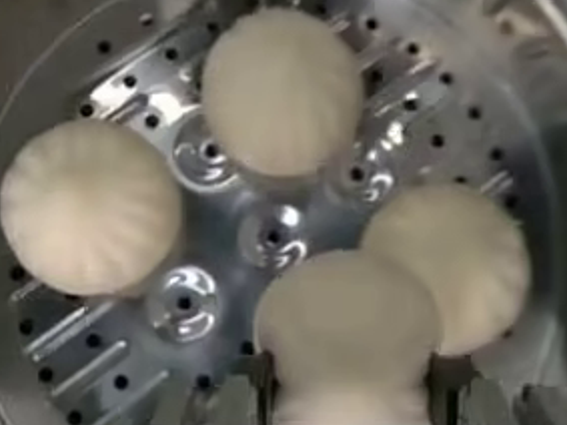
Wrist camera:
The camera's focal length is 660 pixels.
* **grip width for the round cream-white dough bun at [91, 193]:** 0.073 m.
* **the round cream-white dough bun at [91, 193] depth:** 0.265 m.
